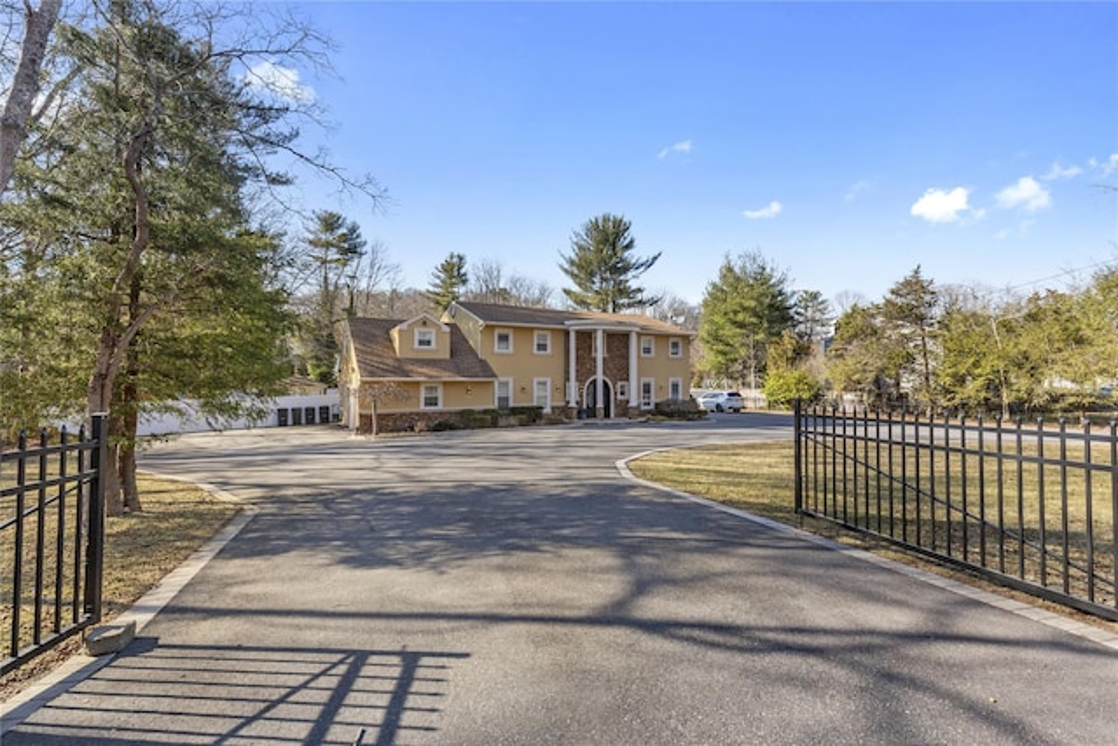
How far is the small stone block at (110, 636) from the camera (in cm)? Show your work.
Opposite edges: (84, 644), (136, 632)
Physical size ≈ 33.5 cm
Size in pixels = √((136 − 84)² + (644 − 632)²) = 53 px
Focal length ≈ 560 px
Distance = focal length × physical size ÷ size in pixels = 560 × 33.5 ÷ 53 = 354.0 cm
